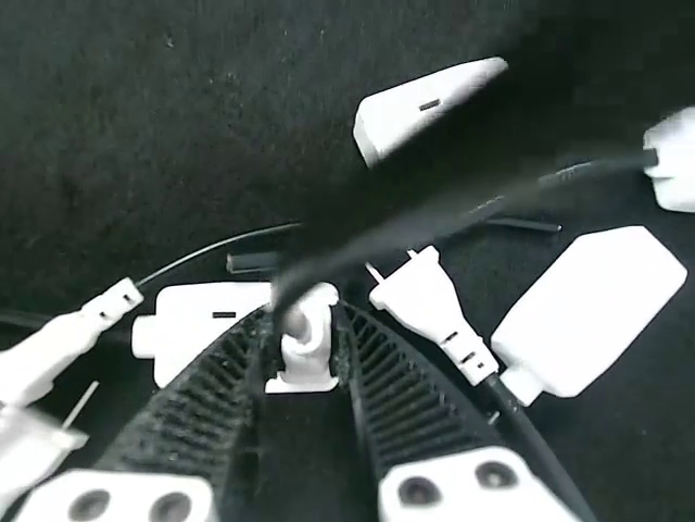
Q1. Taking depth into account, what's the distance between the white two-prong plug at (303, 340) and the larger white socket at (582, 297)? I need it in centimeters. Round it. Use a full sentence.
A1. The white two-prong plug at (303, 340) and the larger white socket at (582, 297) sit about 7 centimetres from each other.

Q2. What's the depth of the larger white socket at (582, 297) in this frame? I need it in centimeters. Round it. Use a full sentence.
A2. Seen from the camera, the larger white socket at (582, 297) lies at a depth of 13 centimetres.

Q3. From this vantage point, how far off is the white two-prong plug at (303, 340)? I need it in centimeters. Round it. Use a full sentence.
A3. The camera is separated from the white two-prong plug at (303, 340) by 12 centimetres.

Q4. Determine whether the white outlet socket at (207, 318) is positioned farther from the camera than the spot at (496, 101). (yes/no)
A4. No.

